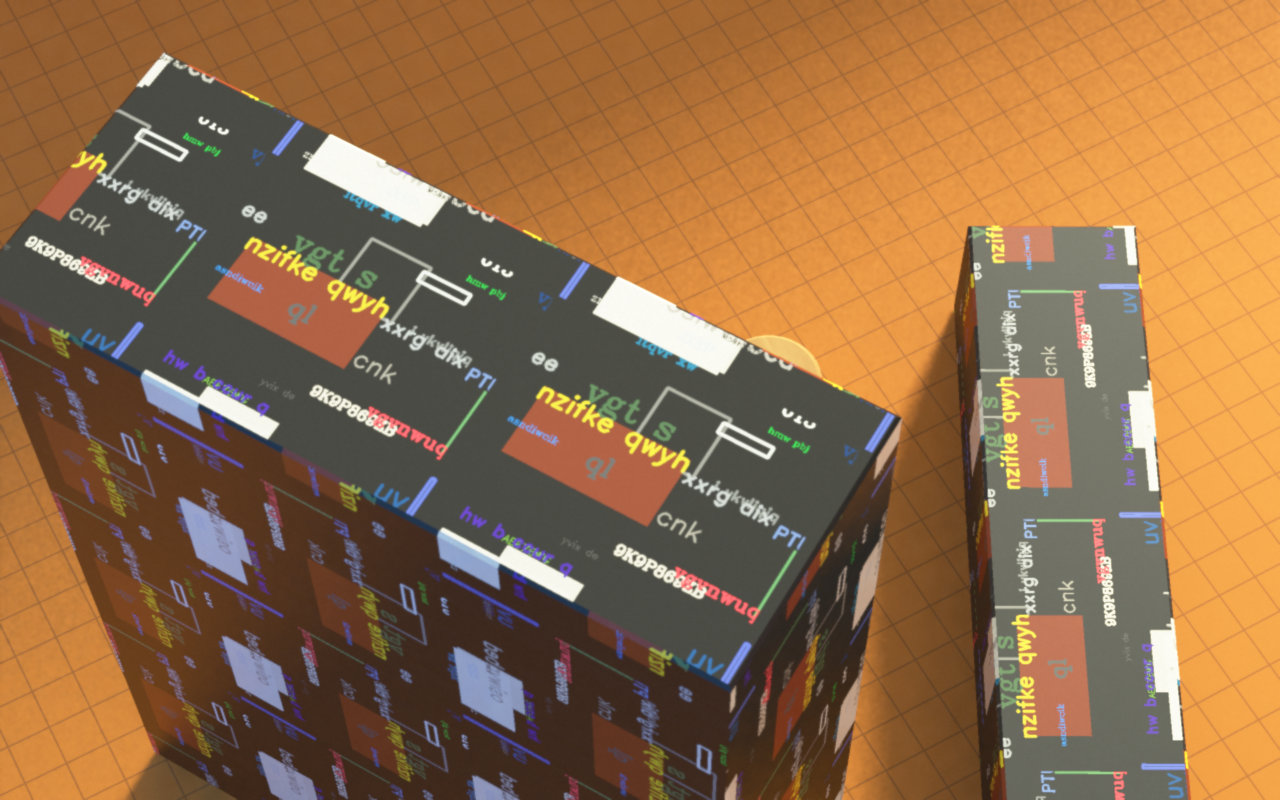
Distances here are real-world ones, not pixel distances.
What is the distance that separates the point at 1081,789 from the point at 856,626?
11.5cm

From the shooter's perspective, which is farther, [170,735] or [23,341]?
[170,735]

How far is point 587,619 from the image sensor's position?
45.5 cm

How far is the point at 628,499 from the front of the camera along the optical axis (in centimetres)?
46.4

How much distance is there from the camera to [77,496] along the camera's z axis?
54.5 centimetres

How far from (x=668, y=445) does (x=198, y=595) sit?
129 millimetres

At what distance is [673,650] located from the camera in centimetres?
45.0

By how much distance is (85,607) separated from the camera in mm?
686

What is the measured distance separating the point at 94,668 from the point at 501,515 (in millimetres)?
246

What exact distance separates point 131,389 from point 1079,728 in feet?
0.811

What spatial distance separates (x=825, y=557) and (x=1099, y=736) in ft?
0.593

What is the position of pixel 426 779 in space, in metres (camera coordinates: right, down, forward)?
(-0.044, 0.077, 0.569)

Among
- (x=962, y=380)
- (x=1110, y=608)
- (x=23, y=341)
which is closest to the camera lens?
(x=23, y=341)

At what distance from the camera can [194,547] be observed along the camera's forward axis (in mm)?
532

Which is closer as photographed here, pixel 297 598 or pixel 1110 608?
pixel 297 598

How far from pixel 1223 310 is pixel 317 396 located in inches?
12.92

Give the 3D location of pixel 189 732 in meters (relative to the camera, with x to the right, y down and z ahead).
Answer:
(-0.103, 0.076, 0.636)

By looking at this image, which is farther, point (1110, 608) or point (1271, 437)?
point (1271, 437)

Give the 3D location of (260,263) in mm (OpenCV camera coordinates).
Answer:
(-66, -24, 487)

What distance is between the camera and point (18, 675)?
0.677 meters

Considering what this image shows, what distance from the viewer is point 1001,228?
2.275 ft

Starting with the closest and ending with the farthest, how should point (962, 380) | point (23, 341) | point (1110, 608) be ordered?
point (23, 341) → point (1110, 608) → point (962, 380)

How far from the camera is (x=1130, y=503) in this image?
65.5cm
